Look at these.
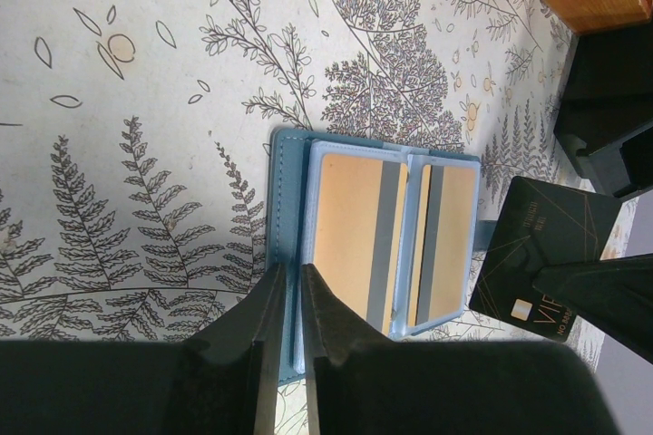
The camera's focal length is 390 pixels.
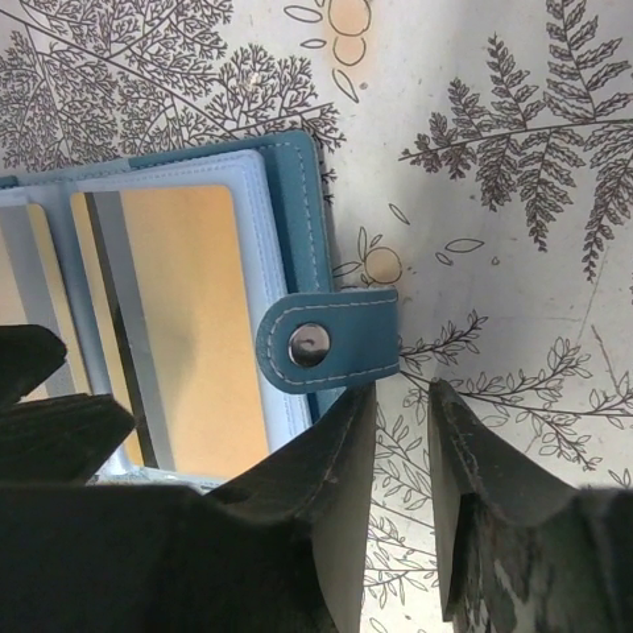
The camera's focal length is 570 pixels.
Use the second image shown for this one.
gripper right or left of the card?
Right.
